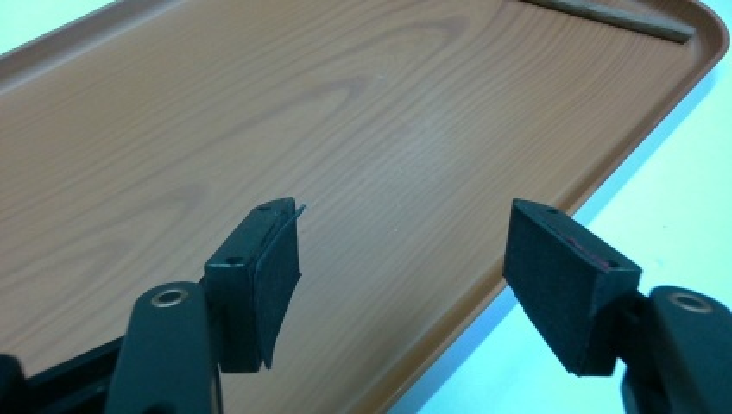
Q1. camera to the spot at pixel (x=456, y=173) distance pls
Reply in plain English.
A1. The range from the camera to the spot at pixel (x=456, y=173) is 0.18 m.

Q2. Work out how far the spot at pixel (x=290, y=394) is from the camera's viewpoint. Reply in plain English.
A2. The spot at pixel (x=290, y=394) is at a depth of 0.14 m.

Q3. How far are the spot at pixel (x=456, y=173) and the wooden tray seen at (x=261, y=130) from each other? Reply in plain English.
A3. The vector from the spot at pixel (x=456, y=173) to the wooden tray seen at (x=261, y=130) has a length of 0.10 m.

Q4. Measure the spot at pixel (x=237, y=263) to the spot at pixel (x=301, y=144), straight line. Reply in plain English.
A4. A straight line from the spot at pixel (x=237, y=263) to the spot at pixel (x=301, y=144) would be 0.12 m long.

Q5. Find the distance between the spot at pixel (x=586, y=351) and the camera. Reply in plain English.
A5. From where the picture was taken, the spot at pixel (x=586, y=351) is about 0.07 m away.

Q6. State how much farther from the camera the spot at pixel (x=301, y=144) is than the spot at pixel (x=159, y=313). Reply in plain English.
A6. The depth of the spot at pixel (x=301, y=144) exceeds that of the spot at pixel (x=159, y=313) by 0.12 m.

Q7. Figure out whether the spot at pixel (x=237, y=263) or the spot at pixel (x=546, y=145) is nearer the camera. Reply in plain English.
A7. Comparing how far the spot at pixel (x=546, y=145) and the spot at pixel (x=237, y=263) are from the camera, the nearer is the spot at pixel (x=237, y=263).

